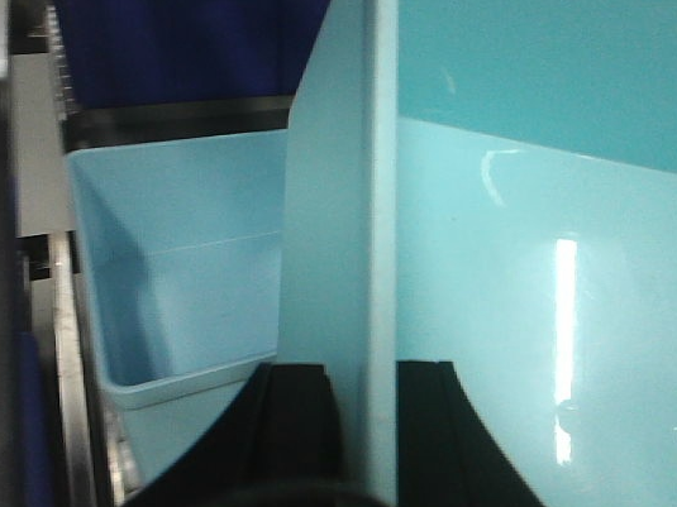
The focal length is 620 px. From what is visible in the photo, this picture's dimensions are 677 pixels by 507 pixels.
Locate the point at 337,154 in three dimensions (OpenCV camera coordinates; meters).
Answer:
(0.000, -0.020, 0.125)

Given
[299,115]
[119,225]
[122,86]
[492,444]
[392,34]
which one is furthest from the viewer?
[122,86]

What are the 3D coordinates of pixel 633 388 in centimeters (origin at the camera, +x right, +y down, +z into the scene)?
(10.6, 4.8, 22.8)

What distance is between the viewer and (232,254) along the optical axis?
2.025 ft

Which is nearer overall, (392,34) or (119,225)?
(392,34)

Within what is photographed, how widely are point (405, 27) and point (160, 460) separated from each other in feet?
0.995

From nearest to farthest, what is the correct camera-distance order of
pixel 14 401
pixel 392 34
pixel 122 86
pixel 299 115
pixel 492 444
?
pixel 492 444, pixel 392 34, pixel 299 115, pixel 14 401, pixel 122 86

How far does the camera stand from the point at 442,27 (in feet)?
0.631

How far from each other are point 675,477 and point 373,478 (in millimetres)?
183

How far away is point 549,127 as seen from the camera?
24.0cm

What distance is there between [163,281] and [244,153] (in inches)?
5.48

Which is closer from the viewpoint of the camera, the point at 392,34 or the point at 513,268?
the point at 392,34

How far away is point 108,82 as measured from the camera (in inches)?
27.53

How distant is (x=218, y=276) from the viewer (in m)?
0.594

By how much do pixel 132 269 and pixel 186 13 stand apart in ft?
0.971

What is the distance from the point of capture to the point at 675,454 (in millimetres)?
225

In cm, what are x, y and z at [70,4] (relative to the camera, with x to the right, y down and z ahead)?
(-26.9, -25.0, 62.4)

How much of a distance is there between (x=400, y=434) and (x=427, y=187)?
0.478ft

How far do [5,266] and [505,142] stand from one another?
0.391 meters

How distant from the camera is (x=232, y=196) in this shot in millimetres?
583

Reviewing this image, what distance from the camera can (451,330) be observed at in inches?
8.18

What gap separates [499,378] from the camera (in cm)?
20.8

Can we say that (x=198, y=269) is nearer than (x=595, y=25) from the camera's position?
No
